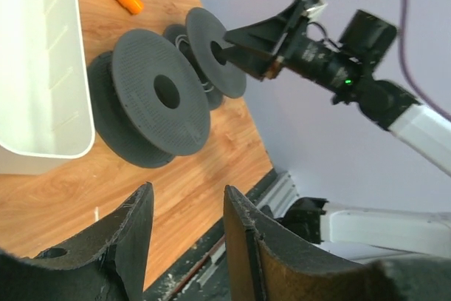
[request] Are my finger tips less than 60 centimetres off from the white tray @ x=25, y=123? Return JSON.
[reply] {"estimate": true}
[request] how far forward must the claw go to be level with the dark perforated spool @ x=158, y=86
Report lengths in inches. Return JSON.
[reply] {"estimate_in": 11.8}
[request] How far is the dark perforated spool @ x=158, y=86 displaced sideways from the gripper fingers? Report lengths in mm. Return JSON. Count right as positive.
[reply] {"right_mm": -49}
